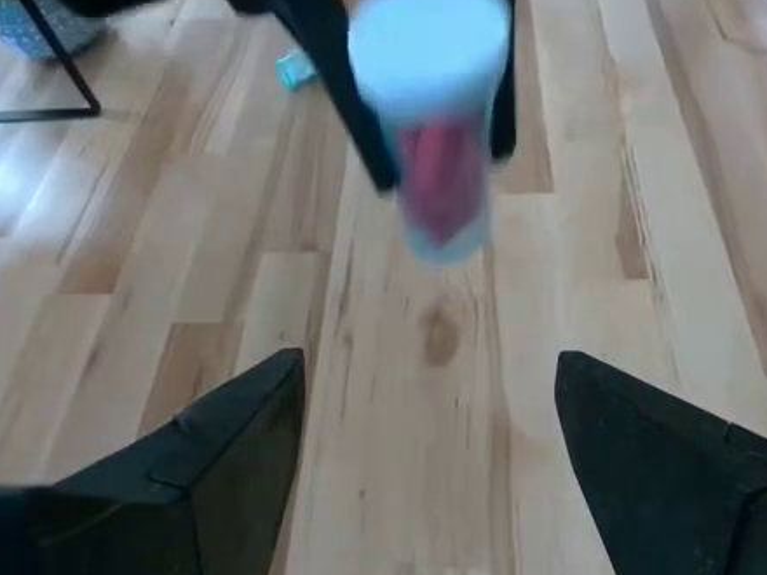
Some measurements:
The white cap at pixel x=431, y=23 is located 0.063 m from the end effector's fingertips.
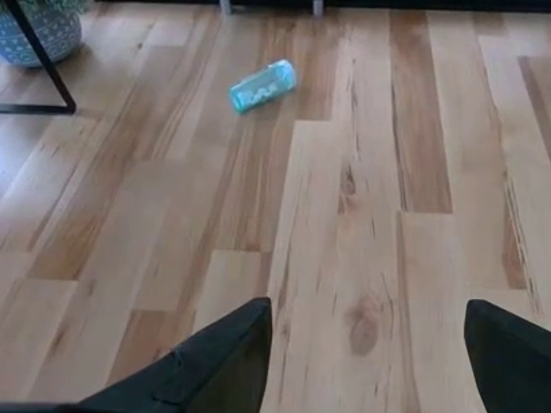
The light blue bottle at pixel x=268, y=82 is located 0.349 m from the end effector's fingertips.
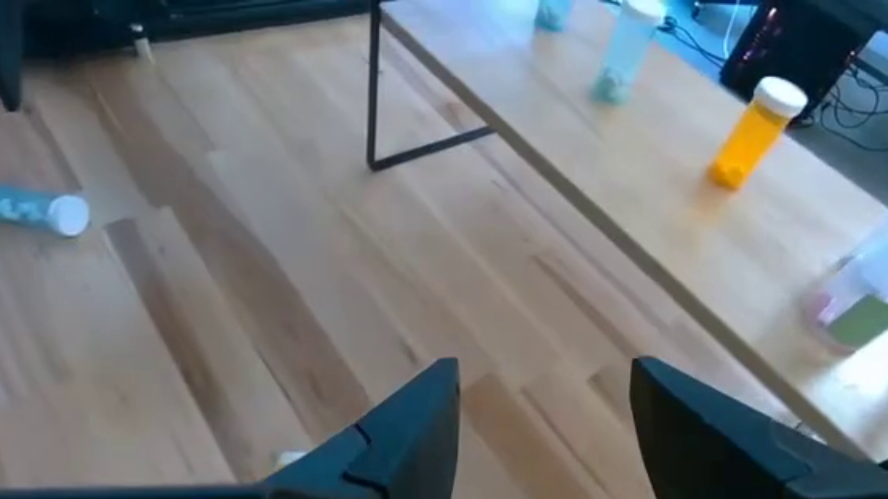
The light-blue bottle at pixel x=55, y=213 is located 0.400 m from the end effector's fingertips.
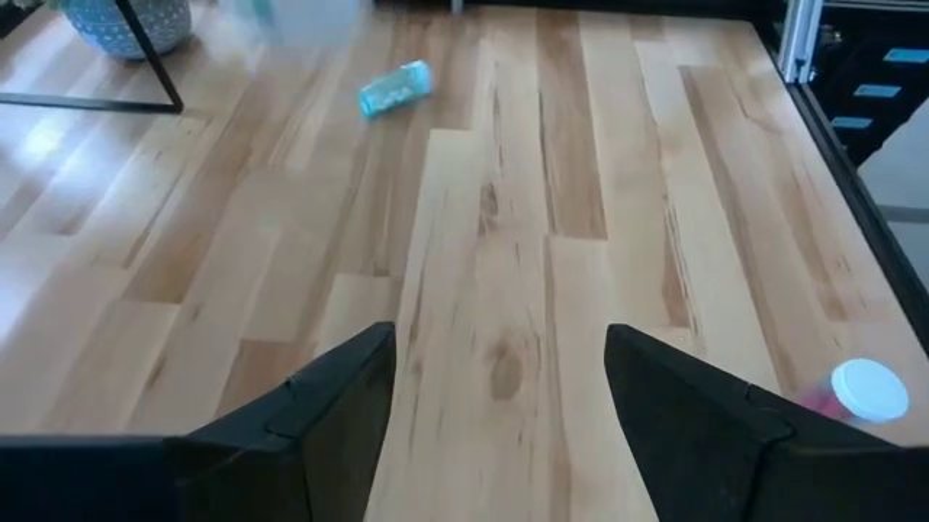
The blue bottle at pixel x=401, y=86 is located 0.333 m from the end effector's fingertips.
